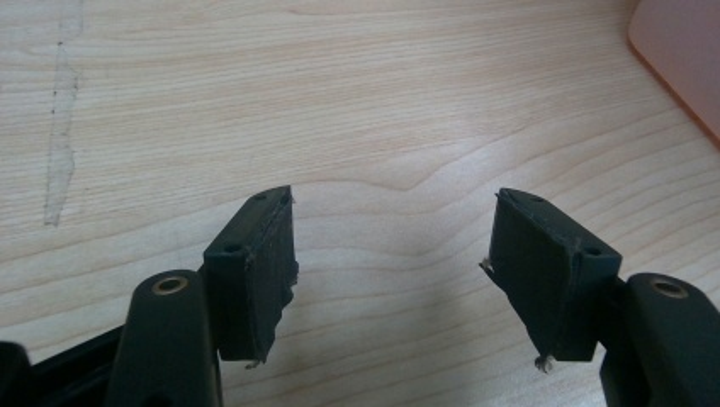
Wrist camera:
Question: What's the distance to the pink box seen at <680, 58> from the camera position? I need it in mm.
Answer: 155 millimeters

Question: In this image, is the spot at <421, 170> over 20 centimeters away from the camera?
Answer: no

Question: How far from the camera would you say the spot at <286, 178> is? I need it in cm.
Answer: 13.5 centimeters

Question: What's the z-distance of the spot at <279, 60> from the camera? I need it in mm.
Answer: 164 millimeters

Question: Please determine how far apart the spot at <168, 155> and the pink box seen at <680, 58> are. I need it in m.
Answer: 0.212 meters

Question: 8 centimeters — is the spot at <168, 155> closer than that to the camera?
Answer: no

